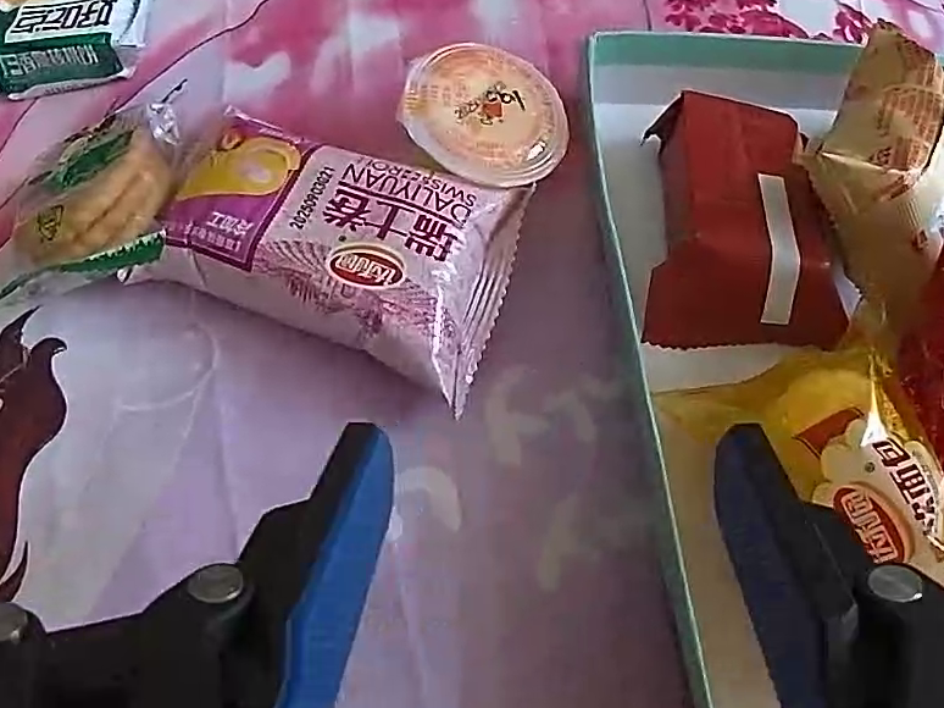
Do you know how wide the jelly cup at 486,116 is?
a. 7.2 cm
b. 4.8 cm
b
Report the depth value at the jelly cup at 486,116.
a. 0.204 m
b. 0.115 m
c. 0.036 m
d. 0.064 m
a
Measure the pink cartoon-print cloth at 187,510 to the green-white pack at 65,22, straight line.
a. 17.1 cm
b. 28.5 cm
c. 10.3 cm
a
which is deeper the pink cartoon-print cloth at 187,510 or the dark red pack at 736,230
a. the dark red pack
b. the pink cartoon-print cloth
a
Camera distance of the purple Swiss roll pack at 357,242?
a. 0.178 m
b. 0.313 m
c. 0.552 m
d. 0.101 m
a
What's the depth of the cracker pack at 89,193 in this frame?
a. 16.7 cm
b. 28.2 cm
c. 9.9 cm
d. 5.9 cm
a
